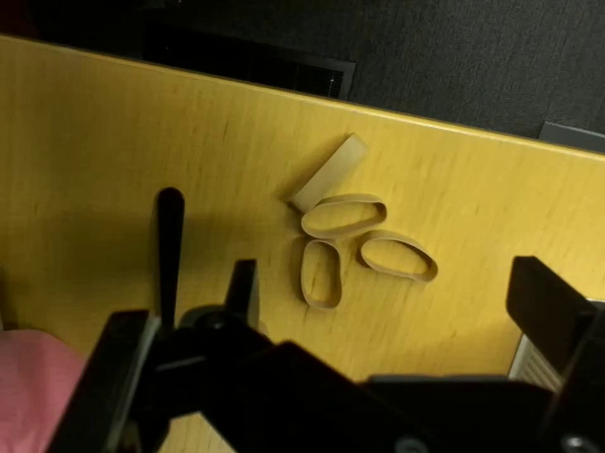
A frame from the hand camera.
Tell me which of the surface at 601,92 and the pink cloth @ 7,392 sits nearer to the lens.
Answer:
The nearer one is the pink cloth @ 7,392.
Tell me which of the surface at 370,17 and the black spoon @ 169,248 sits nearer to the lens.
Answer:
The nearer one is the black spoon @ 169,248.
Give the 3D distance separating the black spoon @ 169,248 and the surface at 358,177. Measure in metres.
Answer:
Approximately 0.128 metres.
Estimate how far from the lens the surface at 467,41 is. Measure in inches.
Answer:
Estimated at 37.8 inches.
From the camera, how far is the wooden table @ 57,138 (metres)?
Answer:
Roughly 0.276 metres.
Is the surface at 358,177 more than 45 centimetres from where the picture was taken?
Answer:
no
